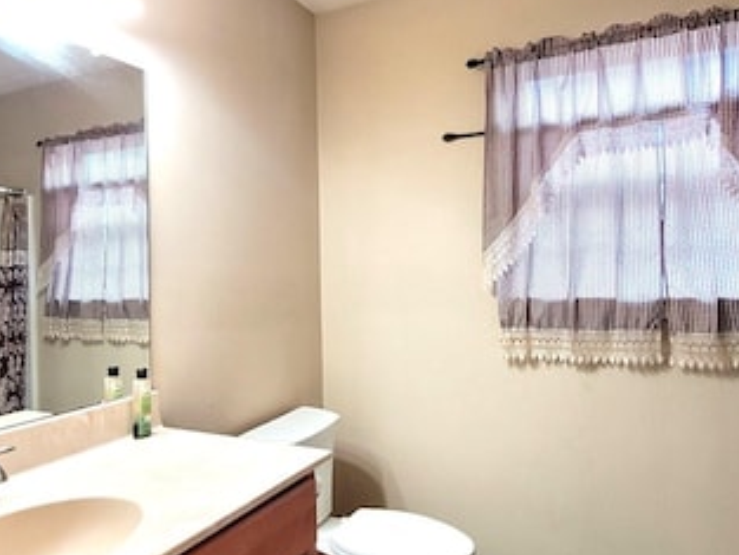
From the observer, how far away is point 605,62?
1937 millimetres

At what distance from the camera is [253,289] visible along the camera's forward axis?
78.3 inches

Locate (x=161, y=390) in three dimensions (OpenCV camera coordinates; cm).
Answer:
(-60, 32, 161)

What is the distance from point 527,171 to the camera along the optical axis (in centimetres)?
203

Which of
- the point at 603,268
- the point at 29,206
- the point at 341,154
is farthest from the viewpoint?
the point at 341,154

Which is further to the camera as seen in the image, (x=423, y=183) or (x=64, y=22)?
(x=423, y=183)

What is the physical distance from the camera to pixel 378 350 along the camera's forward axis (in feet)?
7.65

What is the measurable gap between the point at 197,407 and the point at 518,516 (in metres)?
1.22

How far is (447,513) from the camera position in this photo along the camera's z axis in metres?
2.26

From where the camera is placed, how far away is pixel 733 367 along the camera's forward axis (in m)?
1.89

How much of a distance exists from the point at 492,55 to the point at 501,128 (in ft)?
0.87

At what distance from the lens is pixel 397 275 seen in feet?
7.49

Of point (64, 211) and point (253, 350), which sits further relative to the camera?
point (253, 350)

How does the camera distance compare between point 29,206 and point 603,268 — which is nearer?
point 29,206

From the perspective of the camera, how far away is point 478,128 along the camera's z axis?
6.99 ft

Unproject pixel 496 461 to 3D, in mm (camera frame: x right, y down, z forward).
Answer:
(446, 667, 2174)

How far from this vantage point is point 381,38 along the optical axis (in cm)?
228

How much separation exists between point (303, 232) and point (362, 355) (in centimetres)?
55

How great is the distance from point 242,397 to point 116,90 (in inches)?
40.6

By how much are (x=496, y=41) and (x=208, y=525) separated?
1850mm

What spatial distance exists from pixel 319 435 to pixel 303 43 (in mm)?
1522

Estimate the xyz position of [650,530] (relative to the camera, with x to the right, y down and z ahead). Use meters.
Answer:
(0.90, 0.82, 2.01)

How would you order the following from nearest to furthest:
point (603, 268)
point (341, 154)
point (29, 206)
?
point (29, 206), point (603, 268), point (341, 154)
